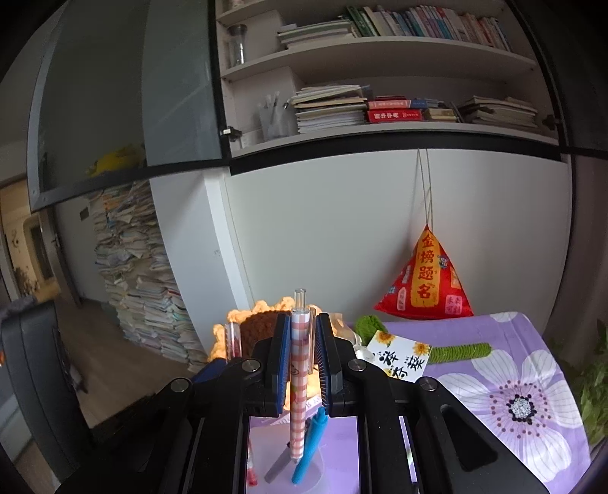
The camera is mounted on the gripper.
Prompt: which of the surface at x=341, y=118 and the surface at x=442, y=353 does the camera see from farther away
Response: the surface at x=341, y=118

Prompt: is the surface at x=346, y=434 further away than 5.9 inches from cam
(Y/N)
Response: Y

Prompt: What depth would a depth sensor at the camera report for the surface at x=192, y=350?
Response: 37.6 inches

Prompt: Which is the more faraway one, the surface at x=203, y=107 or the surface at x=241, y=132?
Response: the surface at x=241, y=132

Prompt: camera to the surface at x=328, y=279 distance pls
Response: 24.6 inches

Prompt: How far does the surface at x=328, y=279 sit from the surface at x=341, y=118?
Response: 16.9 inches

